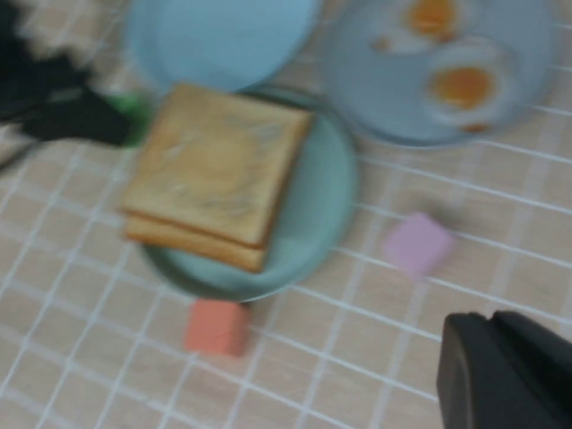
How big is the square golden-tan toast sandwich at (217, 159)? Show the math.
Real span ≈ 13.3 cm
Edges: (186, 251), (239, 95)
Apparent span = √((239 - 186)² + (251 - 95)²) = 165 px
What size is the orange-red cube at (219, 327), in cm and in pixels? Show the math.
Real span ≈ 4.6 cm
Edges: (187, 323), (247, 332)
Apparent span = √((247 - 187)² + (332 - 323)²) = 61 px
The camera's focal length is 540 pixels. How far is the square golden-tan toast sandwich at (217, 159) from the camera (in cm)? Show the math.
Depth = focal length × real span / apparent span = 540 × 13.3 / 165 = 43.5 cm
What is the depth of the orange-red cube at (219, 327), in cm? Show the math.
Depth = focal length × real span / apparent span = 540 × 4.6 / 61 = 40.7 cm
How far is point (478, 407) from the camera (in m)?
0.082
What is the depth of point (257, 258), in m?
0.418
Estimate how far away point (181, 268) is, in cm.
44.5
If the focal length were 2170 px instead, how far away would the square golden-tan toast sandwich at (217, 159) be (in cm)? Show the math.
Depth = focal length × real span / apparent span = 2170 × 13.3 / 165 = 174.9 cm
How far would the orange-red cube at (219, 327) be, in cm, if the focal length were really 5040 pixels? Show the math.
Depth = focal length × real span / apparent span = 5040 × 4.6 / 61 = 380.1 cm
